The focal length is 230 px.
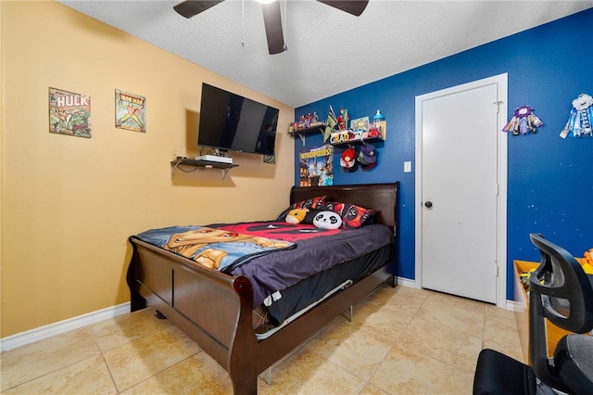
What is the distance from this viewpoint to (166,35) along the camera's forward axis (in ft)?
7.28

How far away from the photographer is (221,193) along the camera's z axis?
2.94m

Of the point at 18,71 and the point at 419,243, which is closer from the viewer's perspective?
the point at 18,71

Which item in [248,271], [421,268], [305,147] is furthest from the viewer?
[305,147]

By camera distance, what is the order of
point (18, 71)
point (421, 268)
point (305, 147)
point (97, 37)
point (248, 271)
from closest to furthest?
point (248, 271)
point (18, 71)
point (97, 37)
point (421, 268)
point (305, 147)

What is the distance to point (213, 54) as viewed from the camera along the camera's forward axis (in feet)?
8.17

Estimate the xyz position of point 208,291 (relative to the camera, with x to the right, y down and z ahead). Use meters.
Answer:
(-0.46, 0.49, 1.24)

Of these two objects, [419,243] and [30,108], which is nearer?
[30,108]

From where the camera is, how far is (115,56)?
83.6 inches

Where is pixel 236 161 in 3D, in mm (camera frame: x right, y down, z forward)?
(-796, -475, 3129)

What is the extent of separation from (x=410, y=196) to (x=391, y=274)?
945 millimetres

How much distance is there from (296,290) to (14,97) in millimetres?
2388

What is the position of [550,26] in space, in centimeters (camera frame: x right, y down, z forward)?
(222, -149, 205)

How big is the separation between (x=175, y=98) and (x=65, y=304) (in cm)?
209

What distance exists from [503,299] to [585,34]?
234 centimetres

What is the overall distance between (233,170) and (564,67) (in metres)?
3.34

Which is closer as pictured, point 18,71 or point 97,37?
point 18,71

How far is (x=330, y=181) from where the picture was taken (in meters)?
3.48

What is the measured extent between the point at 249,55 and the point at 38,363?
2983mm

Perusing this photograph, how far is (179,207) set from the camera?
2.53 m

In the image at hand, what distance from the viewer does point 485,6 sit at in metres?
1.88

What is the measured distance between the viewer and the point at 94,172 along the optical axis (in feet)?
6.59

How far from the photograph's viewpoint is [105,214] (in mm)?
2053
